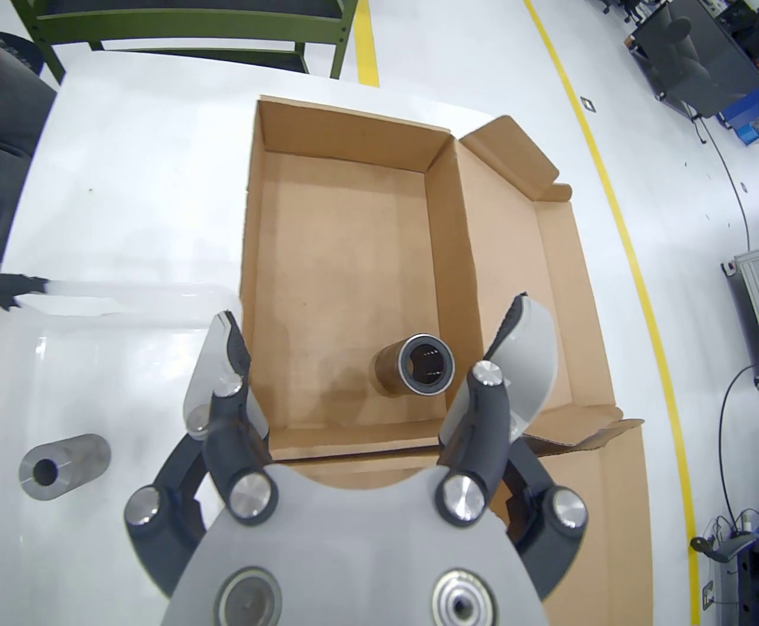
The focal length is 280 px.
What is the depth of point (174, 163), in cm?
29.9
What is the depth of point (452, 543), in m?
0.051
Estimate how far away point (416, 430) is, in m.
0.253
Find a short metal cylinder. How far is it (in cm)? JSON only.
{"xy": [420, 366], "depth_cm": 26.7}
